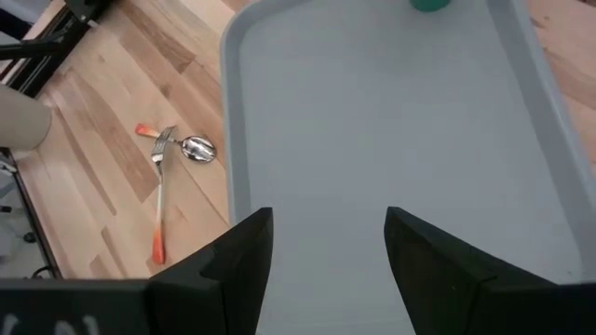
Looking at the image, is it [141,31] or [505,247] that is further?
[141,31]

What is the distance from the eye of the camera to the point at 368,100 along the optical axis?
359 mm

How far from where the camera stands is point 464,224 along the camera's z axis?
0.292 meters

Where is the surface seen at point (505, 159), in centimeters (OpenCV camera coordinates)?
(19.9, -1.0, 29.2)

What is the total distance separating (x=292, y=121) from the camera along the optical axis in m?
0.390

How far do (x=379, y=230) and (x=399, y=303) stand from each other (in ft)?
0.242

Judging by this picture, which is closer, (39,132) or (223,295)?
(223,295)

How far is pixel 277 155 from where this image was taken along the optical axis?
1.266 feet

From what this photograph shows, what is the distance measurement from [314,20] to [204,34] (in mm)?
191

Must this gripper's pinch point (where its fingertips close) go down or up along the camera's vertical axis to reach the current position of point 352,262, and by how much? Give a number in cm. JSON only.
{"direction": "down", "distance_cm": 8.1}

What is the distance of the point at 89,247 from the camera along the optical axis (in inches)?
18.62

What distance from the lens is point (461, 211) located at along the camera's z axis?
296 mm

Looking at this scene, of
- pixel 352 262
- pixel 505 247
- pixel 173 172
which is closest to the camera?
pixel 505 247

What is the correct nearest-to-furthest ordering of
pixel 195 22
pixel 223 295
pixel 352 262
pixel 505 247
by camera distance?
pixel 223 295
pixel 505 247
pixel 352 262
pixel 195 22

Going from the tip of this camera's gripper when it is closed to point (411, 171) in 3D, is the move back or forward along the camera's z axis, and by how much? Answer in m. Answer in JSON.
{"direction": "forward", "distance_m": 0.213}

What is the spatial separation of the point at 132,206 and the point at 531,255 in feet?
1.652

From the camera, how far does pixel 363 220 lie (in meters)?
0.329

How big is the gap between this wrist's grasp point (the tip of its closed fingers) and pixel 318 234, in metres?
0.241

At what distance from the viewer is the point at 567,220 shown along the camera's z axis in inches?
10.36

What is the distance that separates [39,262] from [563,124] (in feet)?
2.444

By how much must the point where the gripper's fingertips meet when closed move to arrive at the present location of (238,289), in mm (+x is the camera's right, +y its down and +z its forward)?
(-25, 9, -40)

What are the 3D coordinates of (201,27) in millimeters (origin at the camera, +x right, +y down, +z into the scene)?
(-166, -236, 496)

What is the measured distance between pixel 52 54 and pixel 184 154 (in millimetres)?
436

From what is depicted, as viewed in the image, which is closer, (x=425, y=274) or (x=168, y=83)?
(x=425, y=274)

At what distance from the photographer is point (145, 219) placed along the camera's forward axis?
0.444 m

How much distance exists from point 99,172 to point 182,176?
0.181 meters

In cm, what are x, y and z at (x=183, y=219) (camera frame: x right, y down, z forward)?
(-16.4, 6.8, 41.8)
